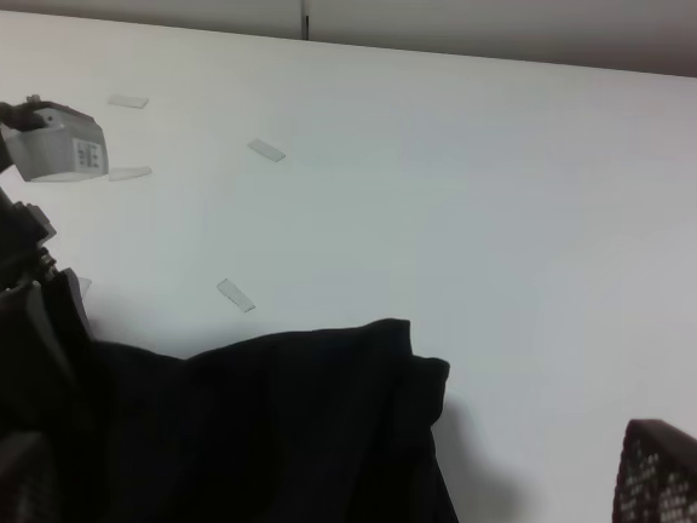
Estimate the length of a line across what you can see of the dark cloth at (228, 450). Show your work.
Real size ≈ 16.7 cm
Opposite edges: (108, 450), (433, 450)
Size in pixels = 433 − 108 = 325 px
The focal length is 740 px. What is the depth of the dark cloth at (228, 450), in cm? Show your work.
Distance from the camera = focal length × real size ÷ size in pixels = 740 × 16.7 ÷ 325 = 38.0 cm
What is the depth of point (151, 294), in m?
0.484
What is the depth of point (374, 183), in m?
0.564
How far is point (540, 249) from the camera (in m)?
0.521
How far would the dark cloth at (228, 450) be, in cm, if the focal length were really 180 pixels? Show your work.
Distance from the camera = focal length × real size ÷ size in pixels = 180 × 16.7 ÷ 325 = 9.2 cm
